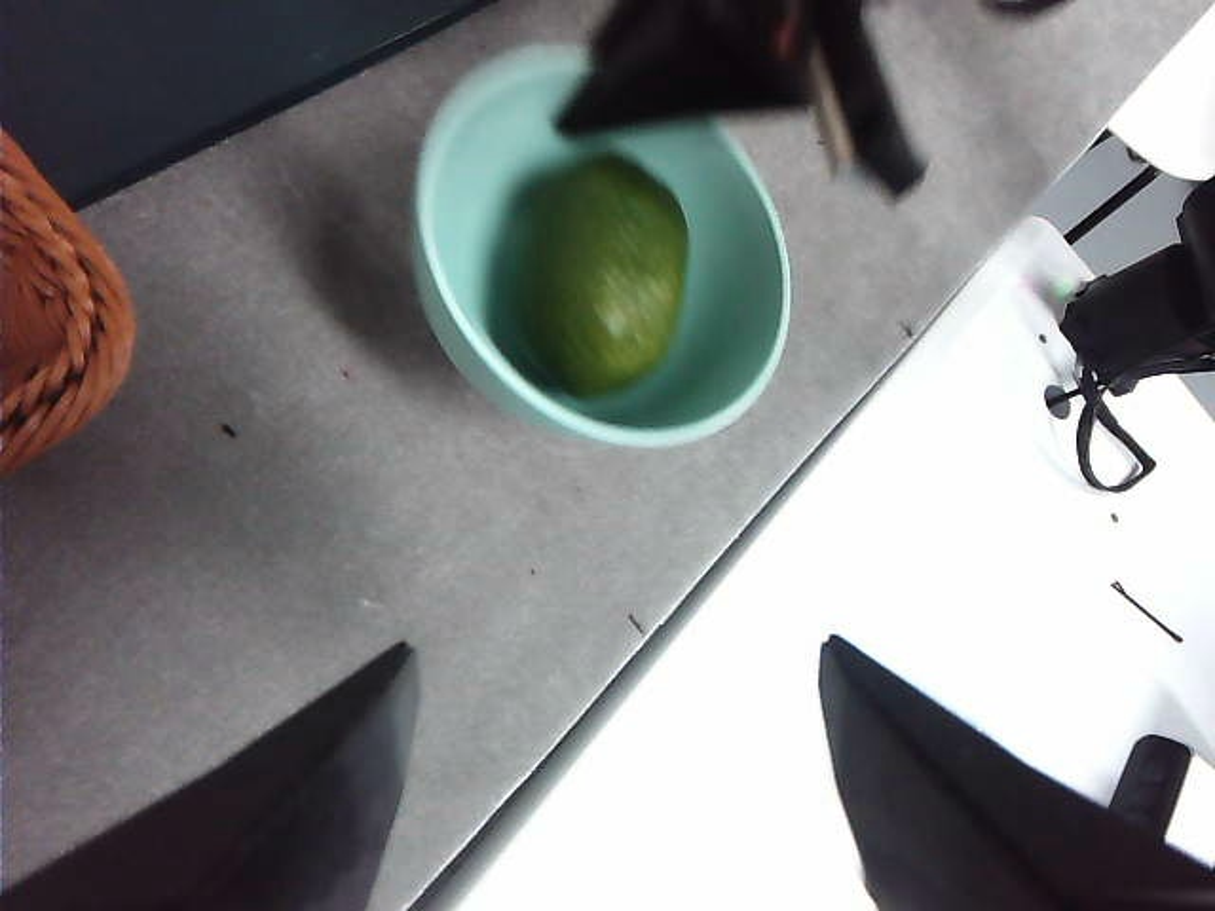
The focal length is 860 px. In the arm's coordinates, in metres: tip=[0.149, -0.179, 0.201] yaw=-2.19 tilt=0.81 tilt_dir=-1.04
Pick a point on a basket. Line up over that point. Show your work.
Basket: at (57, 304)
Spot straight below the gripper: (402, 736)
Error right in the image ≈ -0.105 m
Error up in the image ≈ 0.098 m
Image right, in the arm's axes = (cos(yaw), sin(yaw)) = (cos(-2.19), sin(-2.19)) = (-0.580, -0.814)
Image up, in the arm's axes = (-sin(yaw), cos(yaw)) = (0.814, -0.580)
Move = error right * image right + error up * image up = -0.105 * (-0.580, -0.814) + 0.098 * (0.814, -0.580) = (0.141, 0.029) m
Target = tip + move = (0.149, -0.179) + (0.141, 0.029) = (0.290, -0.150) m
Distance to move = sqrt(0.141^2 + 0.029^2) = 0.144 m
Lined up before the move (within 0.02 m)? 0.144 >= 0.02, so no
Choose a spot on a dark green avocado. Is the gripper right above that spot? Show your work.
Dark green avocado: at (604, 276)
Spot straight below the gripper: (402, 736)
Error right in the image ≈ 0.038 m
Error up in the image ≈ 0.135 m
Image right, in the arm's axes = (cos(yaw), sin(yaw)) = (cos(-2.19), sin(-2.19)) = (-0.580, -0.814)
Image up, in the arm's axes = (-sin(yaw), cos(yaw)) = (0.814, -0.580)
Move = error right * image right + error up * image up = 0.038 * (-0.580, -0.814) + 0.135 * (0.814, -0.580) = (0.088, -0.109) m
Target = tip + move = (0.149, -0.179) + (0.088, -0.109) = (0.237, -0.288) m
Distance to move = sqrt(0.088^2 + (-0.109)^2) = 0.140 m
Lined up (within 0.02 m)? 0.140 >= 0.02, so no
